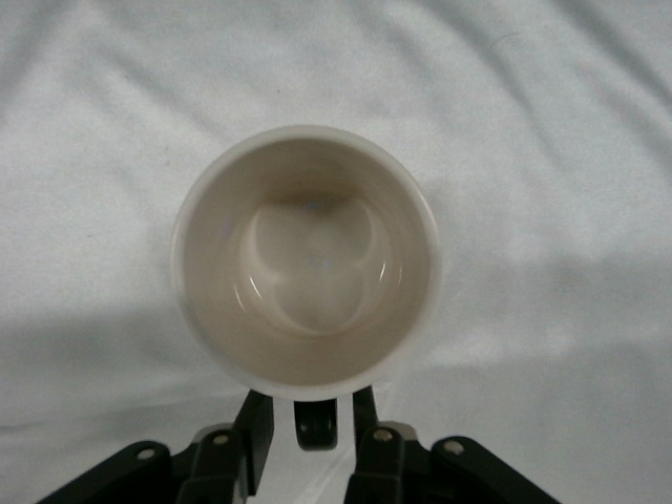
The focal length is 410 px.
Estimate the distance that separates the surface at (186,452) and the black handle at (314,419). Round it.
5 cm
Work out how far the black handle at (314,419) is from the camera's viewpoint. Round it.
16 cm
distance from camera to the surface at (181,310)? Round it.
14 cm
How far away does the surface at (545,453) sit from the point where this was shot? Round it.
22 cm
